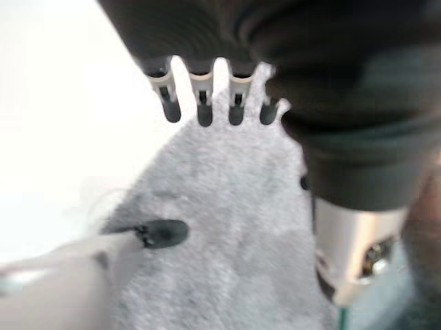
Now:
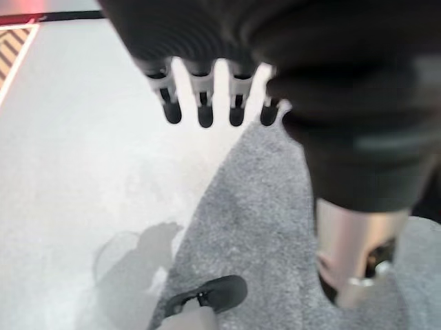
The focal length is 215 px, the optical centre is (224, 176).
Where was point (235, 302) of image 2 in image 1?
[173, 242]
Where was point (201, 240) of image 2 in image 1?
[155, 184]
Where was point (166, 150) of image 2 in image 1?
[137, 89]
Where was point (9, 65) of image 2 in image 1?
out of view
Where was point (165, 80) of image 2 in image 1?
on the gripper
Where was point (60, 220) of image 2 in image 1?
[17, 137]
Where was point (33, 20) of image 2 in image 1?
out of view
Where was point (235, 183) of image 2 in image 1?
[201, 137]
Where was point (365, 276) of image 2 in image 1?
on the gripper
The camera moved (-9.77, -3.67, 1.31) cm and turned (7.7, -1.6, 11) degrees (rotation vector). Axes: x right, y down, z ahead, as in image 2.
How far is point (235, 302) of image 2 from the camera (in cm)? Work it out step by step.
Same point in image 1: (173, 242)
Lens distortion: small
With the camera's turn undone = (173, 242) rotated by (-7.7, 1.6, -11) degrees = (194, 283)
Shift in x = 194 - 235 = -41 px
Pixels from centre = 194 - 224 = -30 px
Depth = (focal length * move right - pixels from centre * move ahead) / shift = (215 * (-9.77) - (-30) * 1.31) / (-41) = (-2100.55 - (-39.3)) / (-41) = -2061.25 / (-41) = 50.3 cm
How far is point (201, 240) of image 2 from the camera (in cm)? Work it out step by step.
Same point in image 1: (155, 184)
Lens distortion: small
With the camera's turn undone = (155, 184) rotated by (-7.7, 1.6, -11) degrees = (166, 226)
Shift in x = 166 - 201 = -35 px
Pixels from centre = 166 - 224 = -58 px
Depth = (focal length * move right - pixels from centre * move ahead) / shift = (215 * (-9.77) - (-58) * 1.31) / (-35) = (-2100.55 - (-75.98)) / (-35) = -2024.57 / (-35) = 57.8 cm
